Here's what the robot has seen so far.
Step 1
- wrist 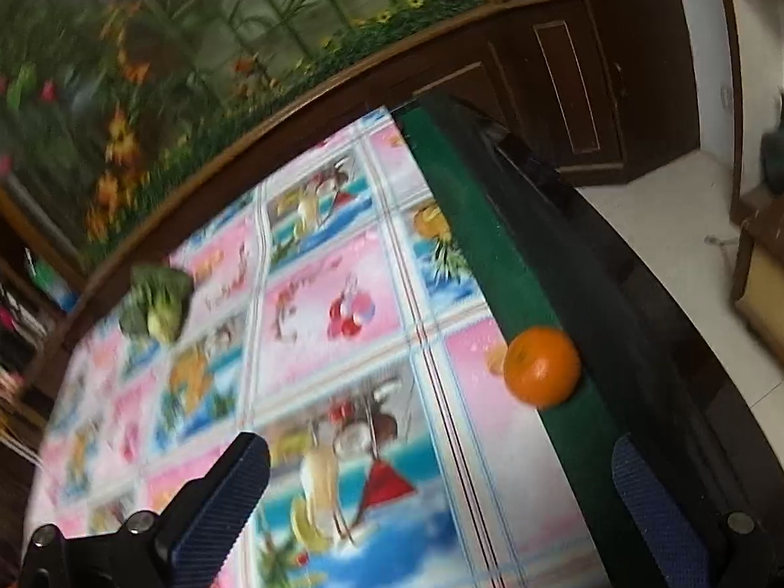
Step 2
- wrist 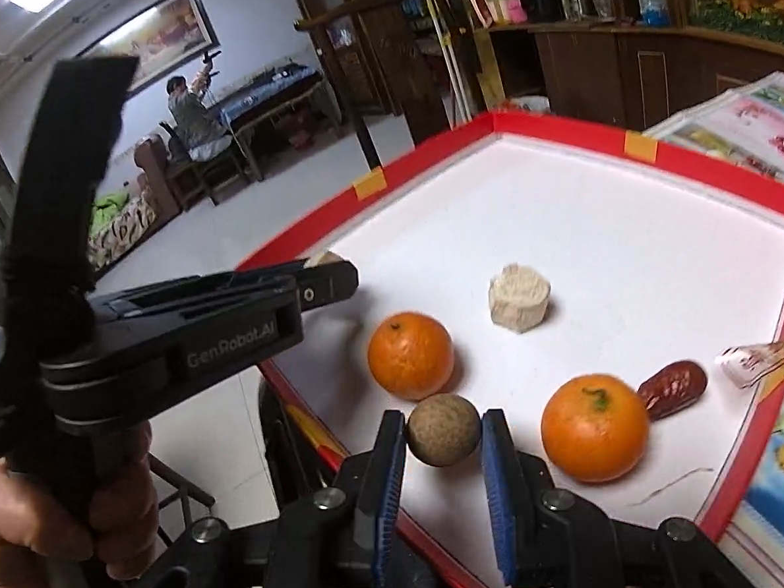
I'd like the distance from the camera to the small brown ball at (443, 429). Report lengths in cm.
11.3 cm
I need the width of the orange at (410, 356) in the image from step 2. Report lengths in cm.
3.3 cm
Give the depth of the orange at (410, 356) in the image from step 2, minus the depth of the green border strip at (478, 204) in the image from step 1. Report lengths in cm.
-15.4 cm
